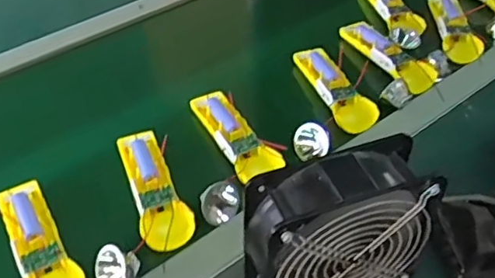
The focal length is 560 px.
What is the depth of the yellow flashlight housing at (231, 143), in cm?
67.6
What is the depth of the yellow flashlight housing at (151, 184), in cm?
61.0
